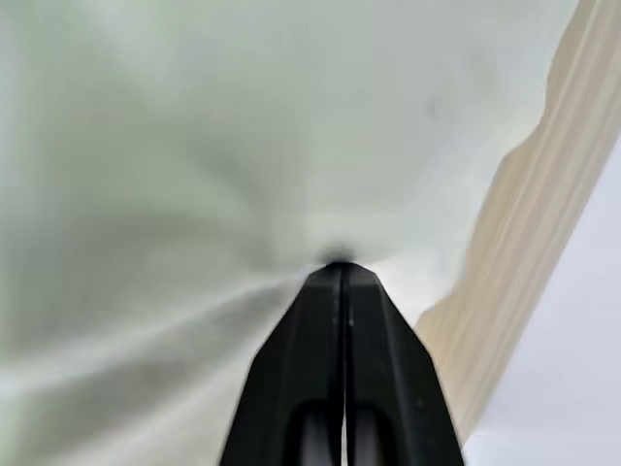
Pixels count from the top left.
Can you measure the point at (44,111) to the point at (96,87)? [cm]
about 1.4 cm
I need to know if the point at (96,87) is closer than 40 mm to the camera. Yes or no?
no
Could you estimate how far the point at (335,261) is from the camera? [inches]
about 3.3 in
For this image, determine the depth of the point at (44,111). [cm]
about 7.1 cm
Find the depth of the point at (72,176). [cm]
about 7.8 cm
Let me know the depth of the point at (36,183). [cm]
about 7.6 cm
